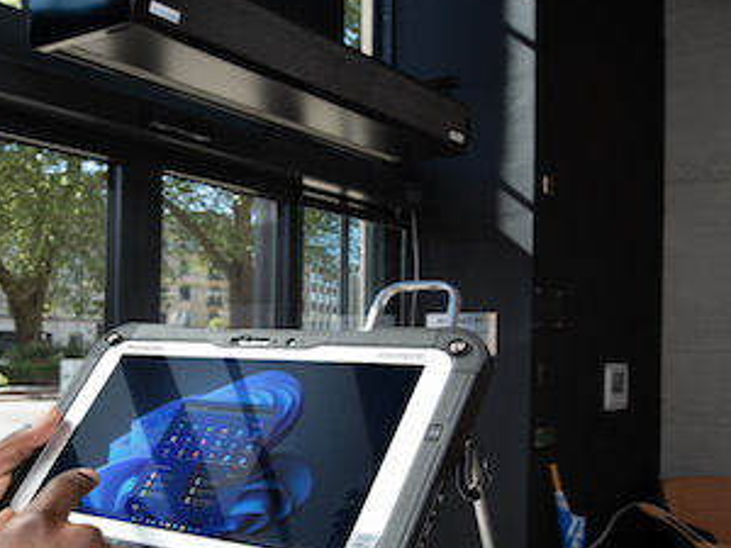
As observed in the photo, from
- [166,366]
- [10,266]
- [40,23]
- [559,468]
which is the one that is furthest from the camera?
[559,468]

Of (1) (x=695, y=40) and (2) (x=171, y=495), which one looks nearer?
(2) (x=171, y=495)

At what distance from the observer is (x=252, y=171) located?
356cm

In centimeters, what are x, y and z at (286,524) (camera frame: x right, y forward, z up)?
(-8, 98, -26)

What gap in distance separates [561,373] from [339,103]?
2456mm

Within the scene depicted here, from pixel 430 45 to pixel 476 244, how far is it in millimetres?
998

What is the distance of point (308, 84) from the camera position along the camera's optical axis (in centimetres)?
260

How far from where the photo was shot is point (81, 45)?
2064 millimetres

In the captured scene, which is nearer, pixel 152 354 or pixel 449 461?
pixel 449 461

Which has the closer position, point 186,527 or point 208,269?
point 186,527

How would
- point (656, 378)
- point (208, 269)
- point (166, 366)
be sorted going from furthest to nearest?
point (656, 378) → point (208, 269) → point (166, 366)

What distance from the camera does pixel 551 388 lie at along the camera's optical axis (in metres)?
4.68

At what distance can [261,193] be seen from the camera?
367 centimetres

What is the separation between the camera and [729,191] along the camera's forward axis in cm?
625

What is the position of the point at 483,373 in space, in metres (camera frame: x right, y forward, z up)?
(0.12, 1.08, -0.11)

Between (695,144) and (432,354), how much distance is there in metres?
5.62

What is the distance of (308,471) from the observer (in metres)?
1.04

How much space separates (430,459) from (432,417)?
0.06 m

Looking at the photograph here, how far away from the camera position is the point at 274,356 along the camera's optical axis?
1.21 m

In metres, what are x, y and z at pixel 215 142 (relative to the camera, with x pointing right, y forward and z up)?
(-0.51, 3.23, 0.44)

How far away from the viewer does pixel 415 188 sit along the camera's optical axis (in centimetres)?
460

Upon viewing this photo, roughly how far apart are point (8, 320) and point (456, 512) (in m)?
2.49

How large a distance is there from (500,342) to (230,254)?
150cm
